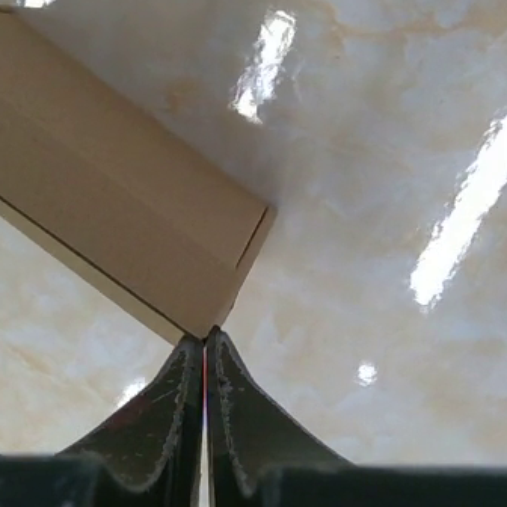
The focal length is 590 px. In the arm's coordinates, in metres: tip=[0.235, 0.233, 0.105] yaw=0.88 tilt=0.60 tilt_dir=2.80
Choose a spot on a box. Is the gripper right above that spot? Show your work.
Box: pixel (77, 166)
Spot straight below the gripper: (261, 242)
Offset right in the image ≈ -0.036 m
Offset up in the image ≈ 0.040 m
Image right, in the arm's axes = (cos(yaw), sin(yaw)) = (cos(0.88), sin(0.88)) = (0.637, 0.771)
Image up, in the arm's axes = (-sin(yaw), cos(yaw)) = (-0.771, 0.637)
Move = offset right × image right + offset up × image up = -0.036 × (0.637, 0.771) + 0.040 × (-0.771, 0.637) = (-0.054, -0.002) m
Goal = tip + move = (0.235, 0.233) + (-0.054, -0.002) = (0.181, 0.231) m
Distance to move = √((-0.054)² + (-0.002)²) = 0.054 m
Lined up (within 0.02 m)? 0.054 ≥ 0.02, so no
